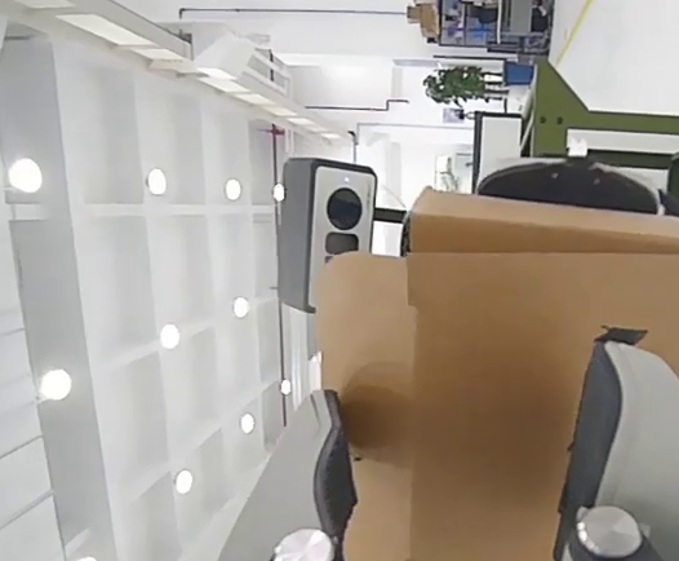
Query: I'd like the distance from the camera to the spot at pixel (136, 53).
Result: 5.50 m
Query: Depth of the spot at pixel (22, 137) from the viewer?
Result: 4.88 m
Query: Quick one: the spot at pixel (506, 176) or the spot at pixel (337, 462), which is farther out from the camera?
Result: the spot at pixel (506, 176)
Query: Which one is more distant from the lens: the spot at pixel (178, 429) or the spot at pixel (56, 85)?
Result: the spot at pixel (178, 429)
